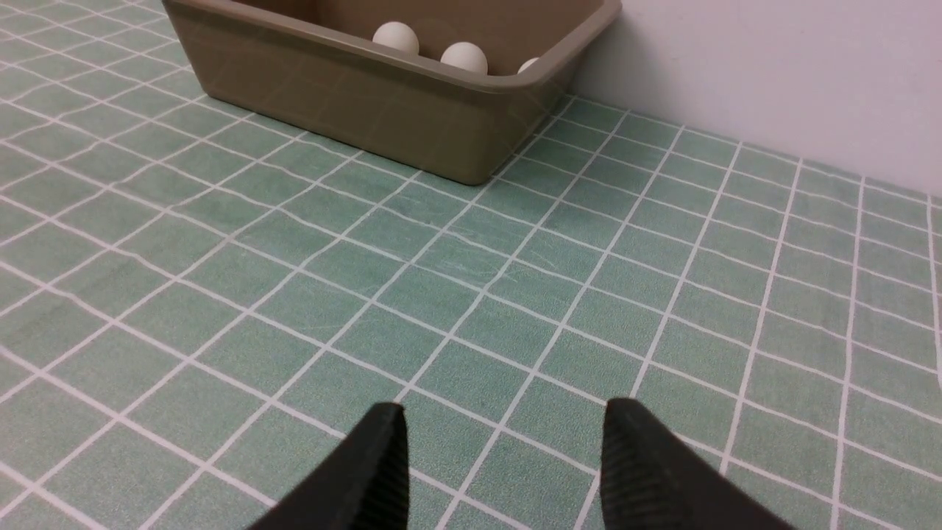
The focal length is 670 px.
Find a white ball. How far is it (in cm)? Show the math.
Position in the image: (466, 54)
Edges: (446, 50), (486, 61)
Size in the image = sqrt((486 - 446)^2 + (61 - 50)^2) = 41 px
True size ≈ 3.5 cm
Distance = focal length * true size / size in the image = 670 * 3.5 / 41 = 57.2 cm
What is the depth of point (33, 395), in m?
0.292
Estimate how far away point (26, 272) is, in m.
0.351
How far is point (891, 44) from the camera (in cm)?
46.8
